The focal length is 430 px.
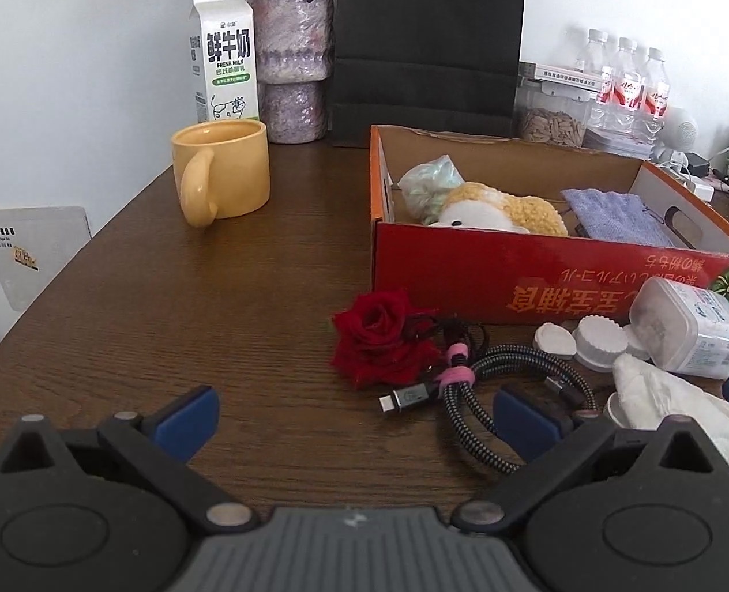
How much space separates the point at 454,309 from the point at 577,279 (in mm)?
82

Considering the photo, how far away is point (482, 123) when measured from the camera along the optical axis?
551 millimetres

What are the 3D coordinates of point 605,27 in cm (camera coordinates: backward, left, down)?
(-53.5, -40.8, -44.6)

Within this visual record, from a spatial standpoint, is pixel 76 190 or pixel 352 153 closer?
pixel 352 153

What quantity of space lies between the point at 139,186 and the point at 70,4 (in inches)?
16.02

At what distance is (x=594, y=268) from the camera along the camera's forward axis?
243mm

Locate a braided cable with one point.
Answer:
[504, 388]

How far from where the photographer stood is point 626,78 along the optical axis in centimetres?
54.9

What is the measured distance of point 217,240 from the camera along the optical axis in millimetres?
356

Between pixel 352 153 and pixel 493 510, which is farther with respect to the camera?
pixel 352 153

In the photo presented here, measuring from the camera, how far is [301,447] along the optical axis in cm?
19.8

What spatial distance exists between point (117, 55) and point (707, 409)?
35.38 inches

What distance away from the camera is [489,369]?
0.231 metres

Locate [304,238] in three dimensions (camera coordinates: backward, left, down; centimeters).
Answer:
(-36.1, 5.1, -4.9)

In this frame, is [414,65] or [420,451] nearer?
[420,451]

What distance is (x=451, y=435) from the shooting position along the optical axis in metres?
0.206

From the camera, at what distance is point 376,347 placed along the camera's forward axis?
0.217 meters

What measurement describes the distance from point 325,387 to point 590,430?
163 millimetres
